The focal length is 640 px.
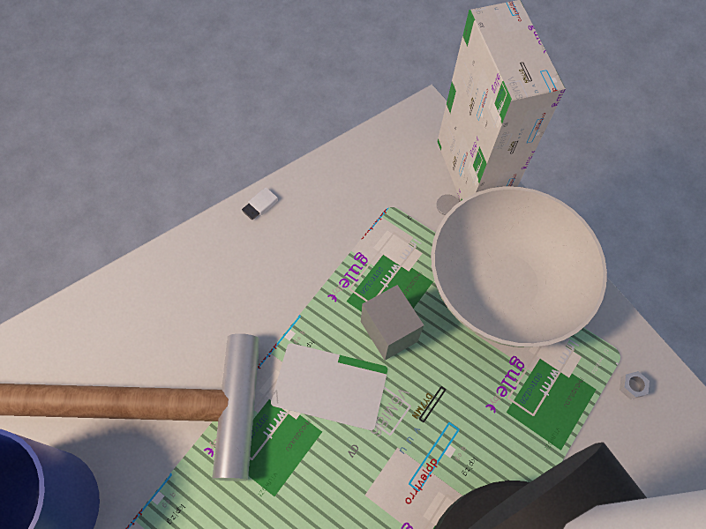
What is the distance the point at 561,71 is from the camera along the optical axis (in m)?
1.730

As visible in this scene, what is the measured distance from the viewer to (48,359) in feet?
1.740

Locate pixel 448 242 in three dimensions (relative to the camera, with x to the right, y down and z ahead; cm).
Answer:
(8.2, -1.9, 55.2)

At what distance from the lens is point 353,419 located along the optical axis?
1.683ft

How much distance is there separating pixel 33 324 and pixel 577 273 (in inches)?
18.21

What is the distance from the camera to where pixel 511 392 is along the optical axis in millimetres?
525

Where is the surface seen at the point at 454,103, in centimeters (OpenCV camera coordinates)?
(8.7, -13.8, 54.9)

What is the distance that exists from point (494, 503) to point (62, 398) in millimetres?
332

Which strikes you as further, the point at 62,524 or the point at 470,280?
the point at 470,280

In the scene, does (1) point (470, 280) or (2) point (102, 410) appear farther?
(1) point (470, 280)

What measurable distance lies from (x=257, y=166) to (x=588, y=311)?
1.194 meters

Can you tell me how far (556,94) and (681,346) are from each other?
1.179m

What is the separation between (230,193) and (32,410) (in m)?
1.106

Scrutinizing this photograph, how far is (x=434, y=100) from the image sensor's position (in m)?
0.645

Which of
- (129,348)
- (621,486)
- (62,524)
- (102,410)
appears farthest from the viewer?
(129,348)

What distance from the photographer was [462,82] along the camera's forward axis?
1.700ft

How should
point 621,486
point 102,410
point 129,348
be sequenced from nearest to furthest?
point 621,486, point 102,410, point 129,348

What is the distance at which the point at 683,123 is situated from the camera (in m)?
1.668

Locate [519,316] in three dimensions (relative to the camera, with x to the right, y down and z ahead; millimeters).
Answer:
(142, 44, 547)

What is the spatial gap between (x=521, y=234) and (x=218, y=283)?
271 mm

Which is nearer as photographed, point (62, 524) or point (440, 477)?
point (62, 524)

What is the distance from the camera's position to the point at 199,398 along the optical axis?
49.3cm

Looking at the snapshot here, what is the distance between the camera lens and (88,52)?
67.95 inches
